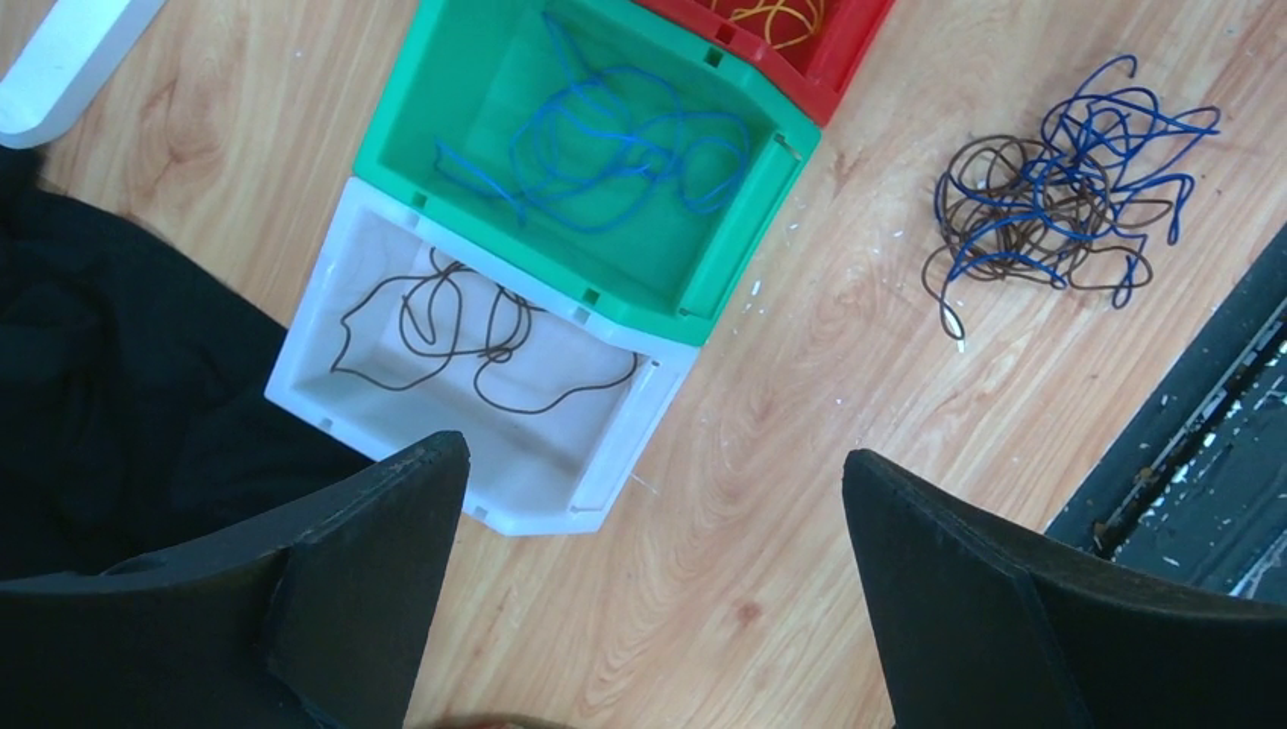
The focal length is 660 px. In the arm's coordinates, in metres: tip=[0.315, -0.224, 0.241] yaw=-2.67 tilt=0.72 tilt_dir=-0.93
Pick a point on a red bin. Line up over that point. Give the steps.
Red bin: at (811, 64)
Spot straight below the gripper: (713, 340)
Error right in the picture ≈ 0.042 m
Error up in the picture ≈ 0.132 m
Picture right, in the arm's axes = (cos(yaw), sin(yaw)) = (cos(-2.67), sin(-2.67)) = (-0.891, -0.454)
Picture up, in the arm's axes = (-sin(yaw), cos(yaw)) = (0.454, -0.891)
Move = error right * picture right + error up * picture up = 0.042 * (-0.891, -0.454) + 0.132 * (0.454, -0.891) = (0.023, -0.137) m
Target = tip + move = (0.315, -0.224) + (0.023, -0.137) = (0.338, -0.361) m
Distance to move = sqrt(0.023^2 + (-0.137)^2) = 0.139 m
Lined up before the move (within 0.02 m)? 0.139 >= 0.02, so no
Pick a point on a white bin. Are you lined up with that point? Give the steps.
White bin: at (551, 462)
Spot straight below the gripper: (713, 340)
Error right in the picture ≈ -0.094 m
Error up in the picture ≈ -0.076 m
Picture right, in the arm's axes = (cos(yaw), sin(yaw)) = (cos(-2.67), sin(-2.67)) = (-0.891, -0.454)
Picture up, in the arm's axes = (-sin(yaw), cos(yaw)) = (0.454, -0.891)
Move = error right * picture right + error up * picture up = -0.094 * (-0.891, -0.454) + (-0.076) * (0.454, -0.891) = (0.049, 0.110) m
Target = tip + move = (0.315, -0.224) + (0.049, 0.110) = (0.364, -0.114) m
Distance to move = sqrt(0.049^2 + 0.110^2) = 0.120 m
Lined up (within 0.02 m)? 0.120 >= 0.02, so no
